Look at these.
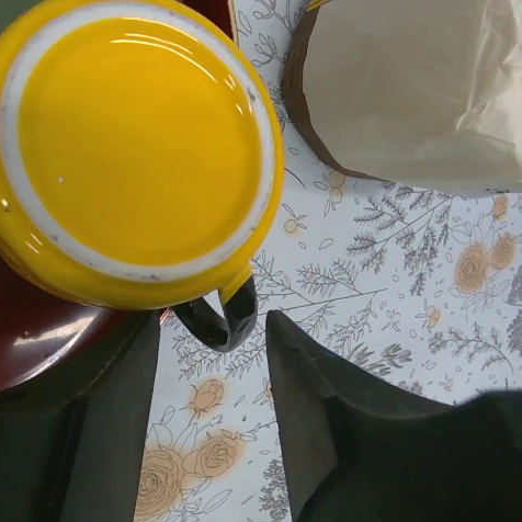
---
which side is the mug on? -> Left.
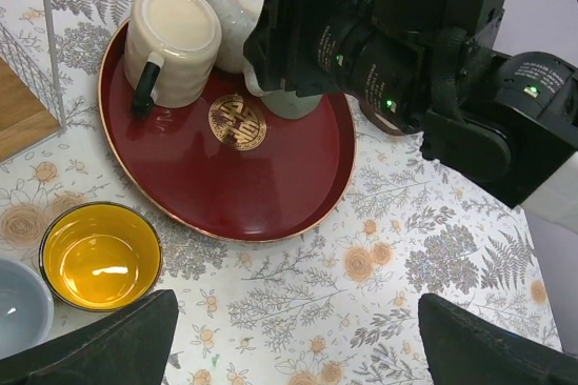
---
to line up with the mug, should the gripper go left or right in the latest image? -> Left.
